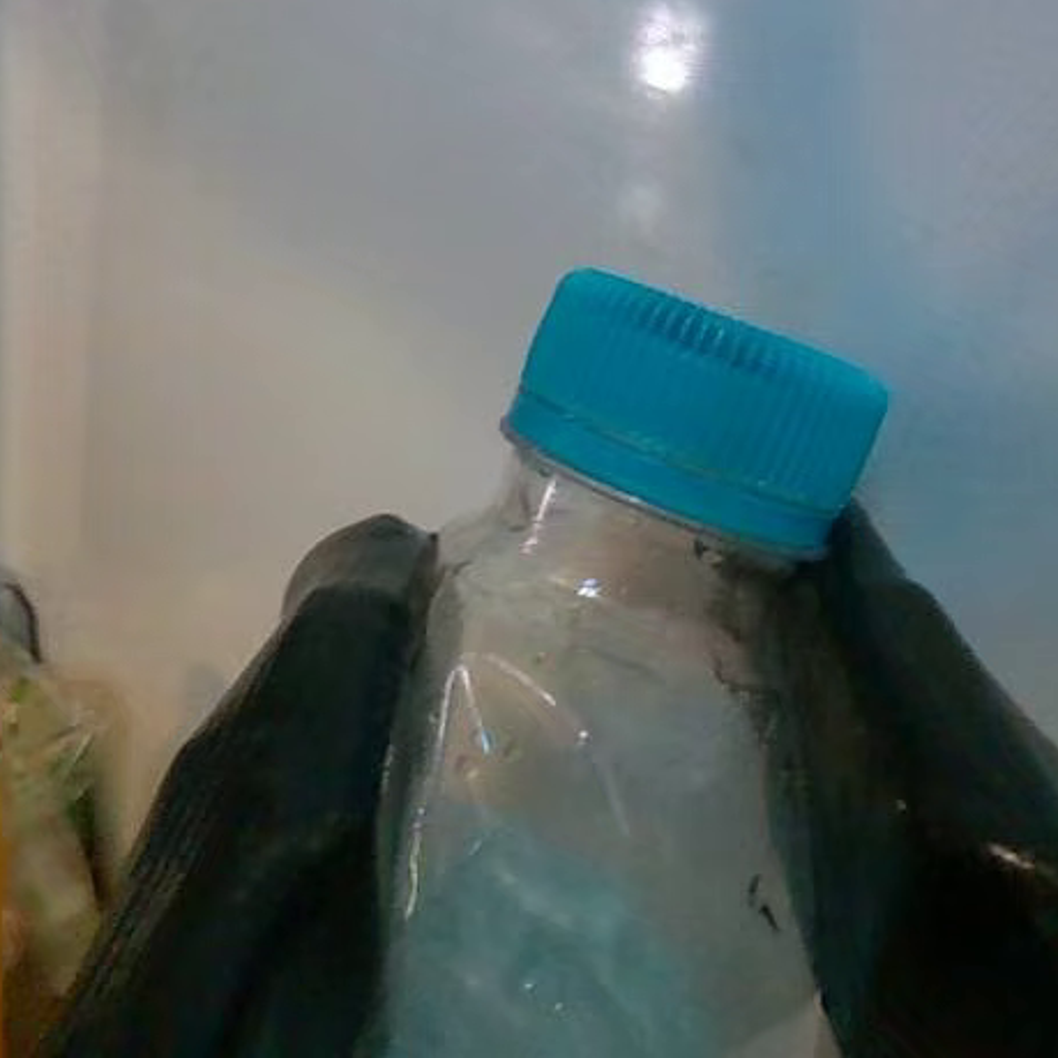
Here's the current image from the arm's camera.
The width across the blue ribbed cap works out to 17 millimetres.
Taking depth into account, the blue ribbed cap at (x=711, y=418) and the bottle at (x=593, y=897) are 40 millimetres apart.
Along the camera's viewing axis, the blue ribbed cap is 75 millimetres out.
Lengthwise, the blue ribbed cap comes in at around 30 millimetres.
